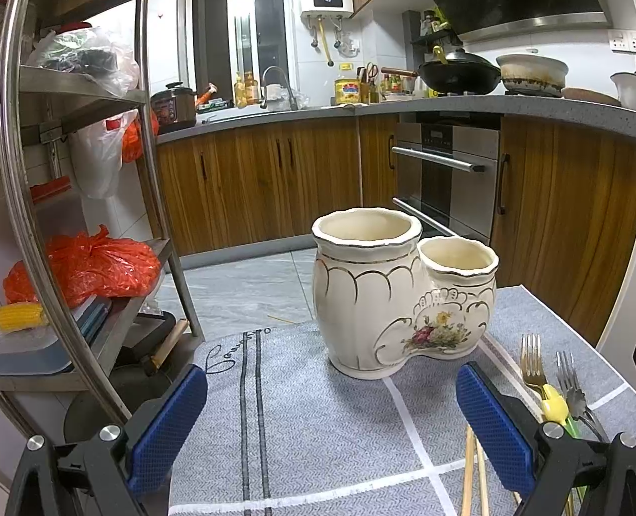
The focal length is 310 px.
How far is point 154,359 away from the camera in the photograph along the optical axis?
2.324 feet

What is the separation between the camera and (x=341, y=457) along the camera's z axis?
0.613ft

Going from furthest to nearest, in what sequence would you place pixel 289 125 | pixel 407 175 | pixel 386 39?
1. pixel 386 39
2. pixel 289 125
3. pixel 407 175

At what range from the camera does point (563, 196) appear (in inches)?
17.70

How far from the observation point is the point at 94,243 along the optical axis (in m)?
0.52

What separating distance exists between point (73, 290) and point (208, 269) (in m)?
1.28

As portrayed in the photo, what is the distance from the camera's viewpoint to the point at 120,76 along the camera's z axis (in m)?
0.44

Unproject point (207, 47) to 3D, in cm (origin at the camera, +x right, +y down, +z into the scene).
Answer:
(-80.7, -154.0, 174.3)

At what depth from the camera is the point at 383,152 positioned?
4.292 ft

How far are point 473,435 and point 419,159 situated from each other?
993 millimetres

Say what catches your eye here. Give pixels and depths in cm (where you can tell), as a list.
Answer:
- cream two-cup ceramic utensil holder (398,305): 21.5 cm
- gold fork (529,362): 23.4 cm
- steel shelf rack (22,195)
- silver fork (570,379): 20.4 cm
- grey cloth-covered table (324,434): 20.7 cm

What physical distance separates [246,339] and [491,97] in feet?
2.30

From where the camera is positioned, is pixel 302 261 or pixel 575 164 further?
pixel 302 261

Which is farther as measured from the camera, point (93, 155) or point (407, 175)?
point (407, 175)

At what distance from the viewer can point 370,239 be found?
26.8cm

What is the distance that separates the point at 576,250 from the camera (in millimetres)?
433

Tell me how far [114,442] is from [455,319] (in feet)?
0.81

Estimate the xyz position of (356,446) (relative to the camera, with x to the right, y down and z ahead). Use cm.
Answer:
(2.8, 13.8, 19.4)
